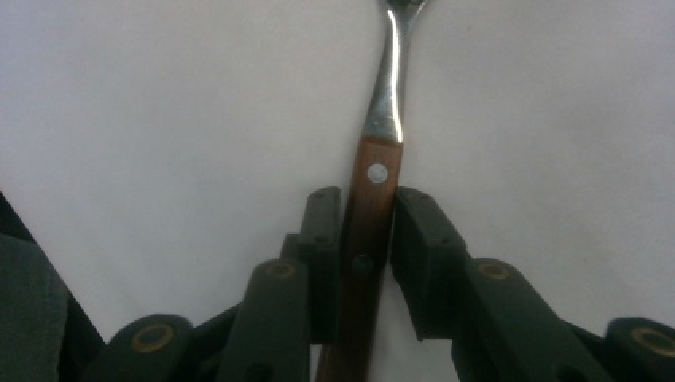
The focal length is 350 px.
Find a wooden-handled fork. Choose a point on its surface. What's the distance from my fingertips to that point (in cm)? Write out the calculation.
Where the fingertips would meet: at (364, 211), depth ≈ 11.2 cm
Wooden-handled fork: at (374, 198), depth ≈ 8.9 cm
Ahead = object depth - fingertip depth = 8.9 - 11.2 = -2.3 cm
Right of the fingertips ≈ 0.1 cm
Down from the fingertips ≈ -0.5 cm
Straight-line distance = sqrt(ahead^2 + right^2 + down^2) = sqrt((-2.3)^2 + 0.1^2 + (-0.5)^2) = 2.4 cm
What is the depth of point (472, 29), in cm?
11.0
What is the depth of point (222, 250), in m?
0.113
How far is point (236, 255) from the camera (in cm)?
11.3
